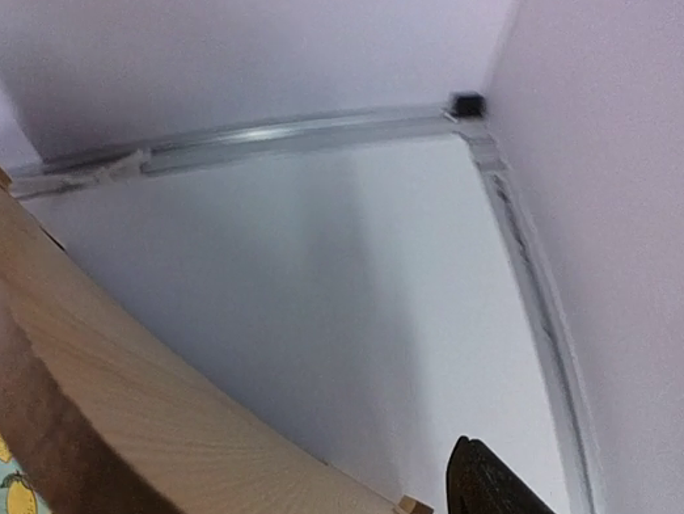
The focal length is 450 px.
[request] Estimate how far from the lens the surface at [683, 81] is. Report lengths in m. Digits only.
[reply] 0.188
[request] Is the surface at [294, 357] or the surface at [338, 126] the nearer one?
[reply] surface at [294, 357]
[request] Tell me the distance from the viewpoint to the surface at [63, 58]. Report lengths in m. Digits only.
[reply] 0.284
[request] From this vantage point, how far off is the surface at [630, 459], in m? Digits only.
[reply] 0.256
